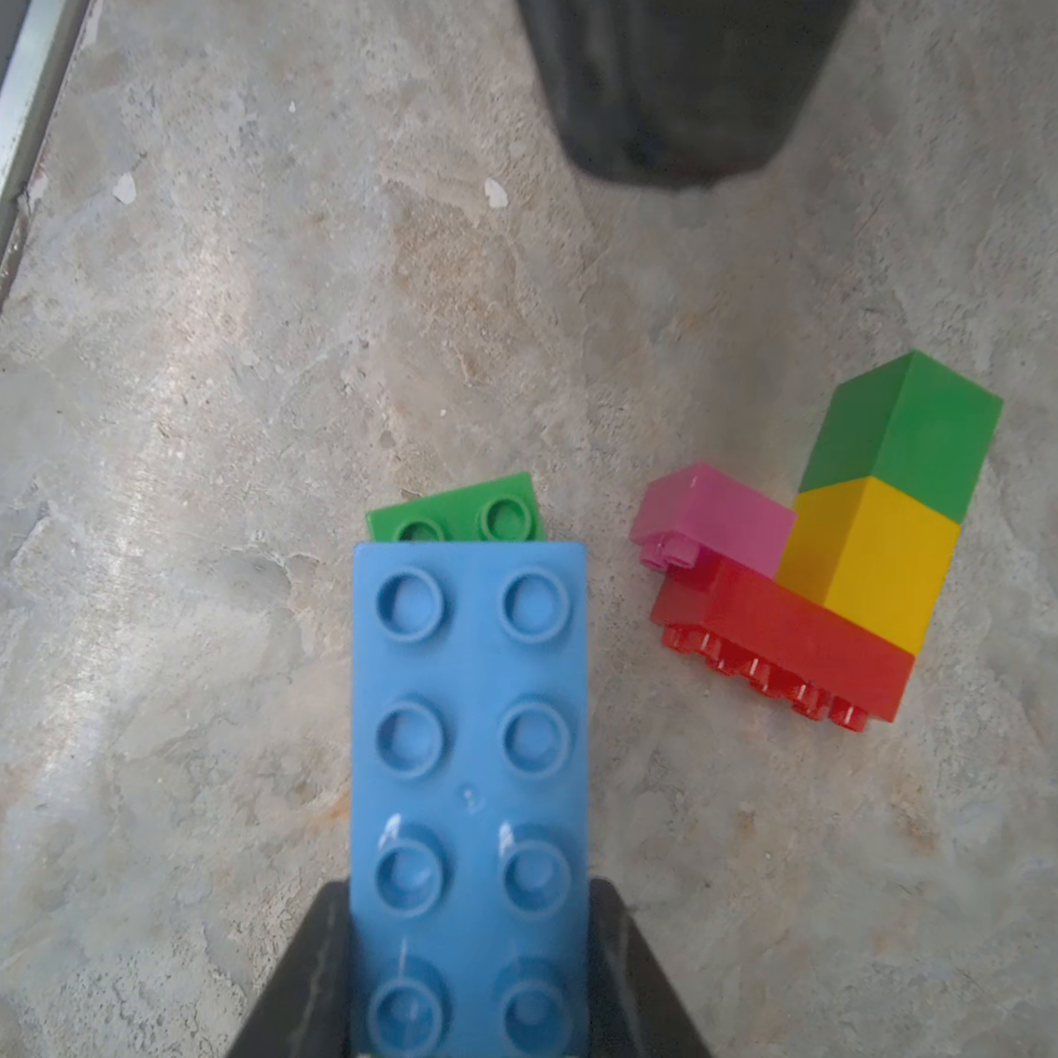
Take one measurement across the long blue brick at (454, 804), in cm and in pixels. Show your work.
True span: about 3.1 cm
Edges: (352, 804), (587, 804)
Apparent span = 587 - 352 = 235 px
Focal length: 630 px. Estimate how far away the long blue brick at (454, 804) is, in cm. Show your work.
Distance = focal length * true span / apparent span = 630 * 3.1 / 235 = 8.3 cm
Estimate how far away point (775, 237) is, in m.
0.224
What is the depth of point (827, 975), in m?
0.205
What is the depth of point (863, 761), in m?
0.213
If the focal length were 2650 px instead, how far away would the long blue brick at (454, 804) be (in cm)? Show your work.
Distance = focal length * true span / apparent span = 2650 * 3.1 / 235 = 35.0 cm
